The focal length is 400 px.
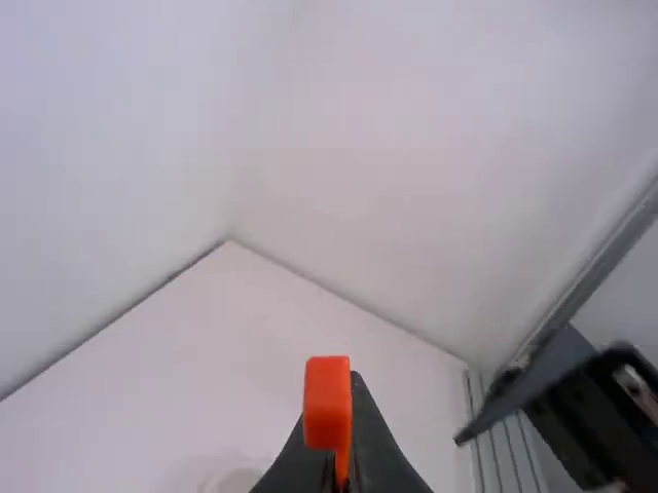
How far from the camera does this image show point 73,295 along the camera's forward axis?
1.811ft

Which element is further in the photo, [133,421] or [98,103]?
[133,421]

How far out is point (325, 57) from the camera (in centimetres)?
85.4

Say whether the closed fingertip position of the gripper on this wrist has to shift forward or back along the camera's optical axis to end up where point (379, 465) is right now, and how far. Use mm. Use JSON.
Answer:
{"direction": "back", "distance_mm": 38}

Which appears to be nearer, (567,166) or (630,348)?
(630,348)

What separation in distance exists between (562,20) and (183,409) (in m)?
0.93

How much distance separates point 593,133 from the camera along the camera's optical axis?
78.6 cm

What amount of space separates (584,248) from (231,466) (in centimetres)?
81.1

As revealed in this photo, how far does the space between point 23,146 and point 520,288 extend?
3.044 feet

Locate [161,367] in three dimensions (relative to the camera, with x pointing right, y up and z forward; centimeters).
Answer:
(-27.4, -18.2, 62.2)

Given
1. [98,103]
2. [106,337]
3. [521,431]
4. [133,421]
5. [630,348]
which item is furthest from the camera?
[521,431]

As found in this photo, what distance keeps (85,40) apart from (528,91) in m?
0.75

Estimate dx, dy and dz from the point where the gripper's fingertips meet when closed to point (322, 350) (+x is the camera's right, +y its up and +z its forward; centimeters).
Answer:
(-3.2, -17.1, 72.8)

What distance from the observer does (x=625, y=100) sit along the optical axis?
755 millimetres

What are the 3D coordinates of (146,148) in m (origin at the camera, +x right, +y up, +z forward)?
(-0.268, 0.143, 0.558)

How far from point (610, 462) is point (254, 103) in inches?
31.59

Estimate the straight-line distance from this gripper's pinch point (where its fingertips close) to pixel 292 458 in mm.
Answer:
36

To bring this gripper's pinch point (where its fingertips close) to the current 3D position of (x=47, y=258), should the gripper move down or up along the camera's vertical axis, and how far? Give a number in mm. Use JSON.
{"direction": "up", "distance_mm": 25}

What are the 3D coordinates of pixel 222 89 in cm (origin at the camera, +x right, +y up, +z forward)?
(-19.6, 27.3, 67.8)

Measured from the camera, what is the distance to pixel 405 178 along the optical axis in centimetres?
90.3

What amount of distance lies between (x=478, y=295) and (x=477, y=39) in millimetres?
553

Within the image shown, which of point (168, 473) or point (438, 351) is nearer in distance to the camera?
point (168, 473)

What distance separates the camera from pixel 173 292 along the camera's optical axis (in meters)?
0.78

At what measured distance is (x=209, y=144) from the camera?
725 mm

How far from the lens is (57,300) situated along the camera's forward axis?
52.3 cm

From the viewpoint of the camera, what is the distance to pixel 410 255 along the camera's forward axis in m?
0.96

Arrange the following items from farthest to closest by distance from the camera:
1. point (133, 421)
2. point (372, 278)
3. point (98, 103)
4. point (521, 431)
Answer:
point (372, 278) > point (521, 431) > point (133, 421) > point (98, 103)
